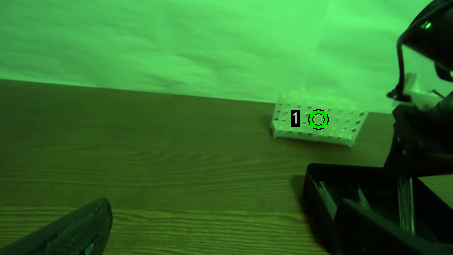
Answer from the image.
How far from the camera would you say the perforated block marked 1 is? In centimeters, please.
47.8

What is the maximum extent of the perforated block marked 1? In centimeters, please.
19.2

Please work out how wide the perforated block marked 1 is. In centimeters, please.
10.0

